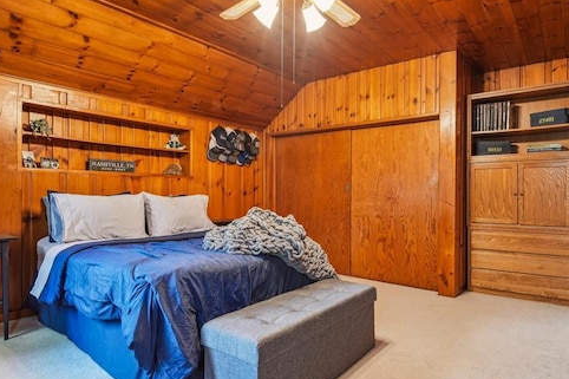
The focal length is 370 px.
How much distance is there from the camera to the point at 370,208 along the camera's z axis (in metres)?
4.12

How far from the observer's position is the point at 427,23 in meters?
2.87

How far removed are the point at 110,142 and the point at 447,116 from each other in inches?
126

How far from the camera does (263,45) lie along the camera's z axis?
3412 millimetres

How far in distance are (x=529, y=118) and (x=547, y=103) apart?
206 mm

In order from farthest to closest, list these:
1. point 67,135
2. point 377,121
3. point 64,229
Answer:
point 377,121, point 67,135, point 64,229

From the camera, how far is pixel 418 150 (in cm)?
379

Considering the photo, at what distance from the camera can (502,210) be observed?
3.40m

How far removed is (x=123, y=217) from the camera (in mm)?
3031

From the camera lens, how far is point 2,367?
2.14 m

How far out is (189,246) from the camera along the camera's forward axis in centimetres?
259

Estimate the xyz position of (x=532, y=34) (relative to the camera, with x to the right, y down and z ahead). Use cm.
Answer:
(208, -129, 297)

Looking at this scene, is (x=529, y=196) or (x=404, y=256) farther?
(x=404, y=256)

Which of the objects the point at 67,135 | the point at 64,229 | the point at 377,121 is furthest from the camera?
the point at 377,121

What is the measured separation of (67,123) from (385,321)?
3.16 meters

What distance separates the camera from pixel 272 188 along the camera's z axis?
499 centimetres

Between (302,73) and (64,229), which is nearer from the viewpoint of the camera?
(64,229)

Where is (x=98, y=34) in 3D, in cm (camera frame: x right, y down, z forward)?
(-138, -116, 284)

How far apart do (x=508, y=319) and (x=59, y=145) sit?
3991 millimetres

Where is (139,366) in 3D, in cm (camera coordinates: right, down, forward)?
(-68, 84, 177)

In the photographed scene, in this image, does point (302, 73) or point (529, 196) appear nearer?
point (529, 196)

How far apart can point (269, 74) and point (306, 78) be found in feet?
1.67

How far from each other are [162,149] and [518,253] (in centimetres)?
365
